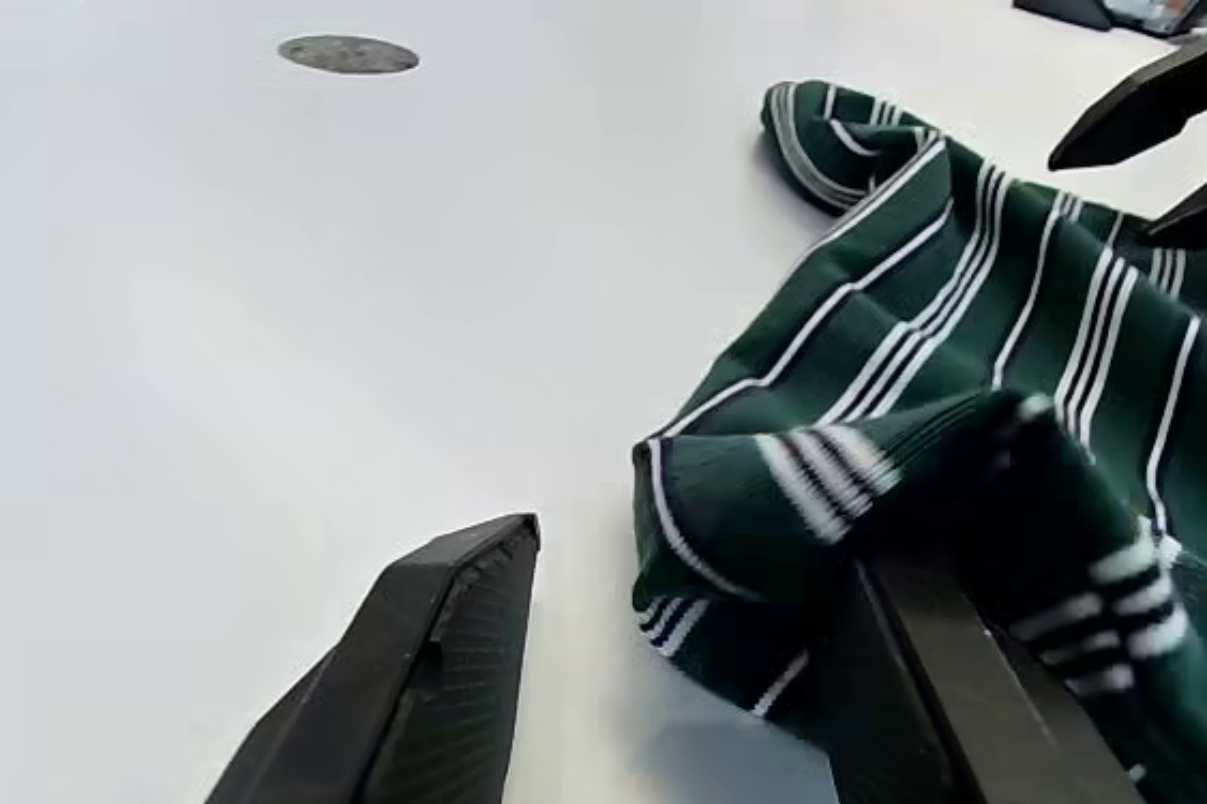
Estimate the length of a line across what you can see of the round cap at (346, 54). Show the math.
Real span ≈ 5.9 cm
Edge pixels: (279, 54), (416, 54)
Apparent span = 416 − 279 = 137 px
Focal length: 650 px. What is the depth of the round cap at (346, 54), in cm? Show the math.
Depth = focal length × real span ÷ apparent span = 650 × 5.9 ÷ 137 = 28.0 cm
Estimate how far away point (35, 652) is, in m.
0.100
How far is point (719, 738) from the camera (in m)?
0.102
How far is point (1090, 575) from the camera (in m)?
0.071
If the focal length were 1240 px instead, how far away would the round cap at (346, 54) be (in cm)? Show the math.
Depth = focal length × real span ÷ apparent span = 1240 × 5.9 ÷ 137 = 53.4 cm
